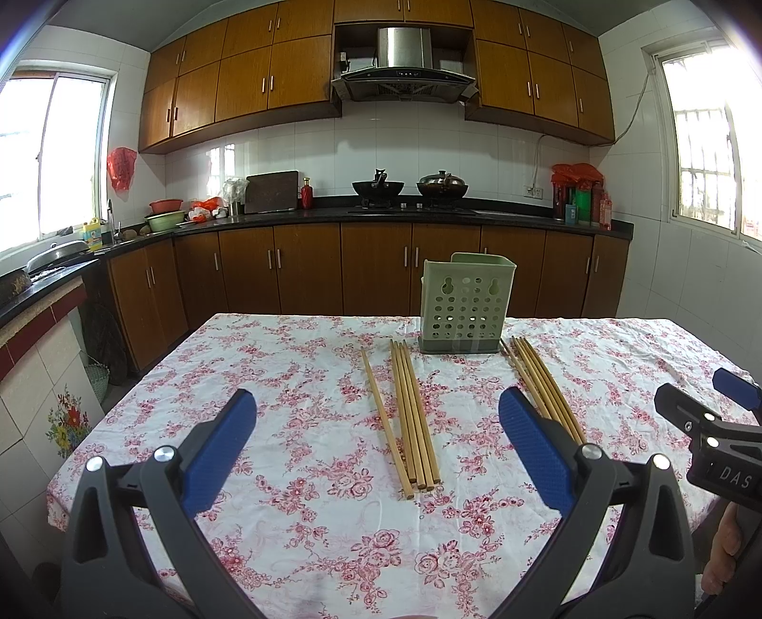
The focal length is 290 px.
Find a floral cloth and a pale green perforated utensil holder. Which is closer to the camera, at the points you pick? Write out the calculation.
Floral cloth: at (310, 523), depth ≈ 18.1 cm
Pale green perforated utensil holder: at (466, 291), depth ≈ 39.5 cm
Compare the depths: 18.1 < 39.5
Closer: floral cloth
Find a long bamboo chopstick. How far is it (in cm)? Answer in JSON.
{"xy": [374, 387], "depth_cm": 35.0}
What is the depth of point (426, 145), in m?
1.801
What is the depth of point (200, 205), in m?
1.855
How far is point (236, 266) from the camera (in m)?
1.571
